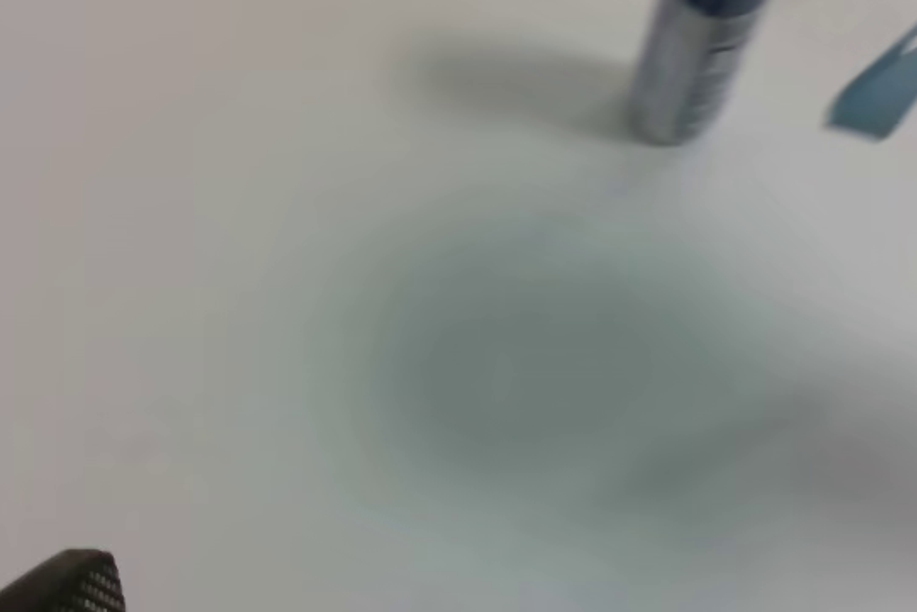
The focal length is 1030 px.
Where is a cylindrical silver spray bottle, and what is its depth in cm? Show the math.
Location: (689, 63)
Endpoints: (651, 27), (738, 62)
Apparent span = sqrt((738 - 651)^2 + (62 - 27)^2) = 94 px
True span: about 4.5 cm
Depth = focal length * true span / apparent span = 1030 * 4.5 / 94 = 49.3 cm
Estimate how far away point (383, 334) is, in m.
0.494
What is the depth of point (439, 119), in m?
0.539
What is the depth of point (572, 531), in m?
0.471
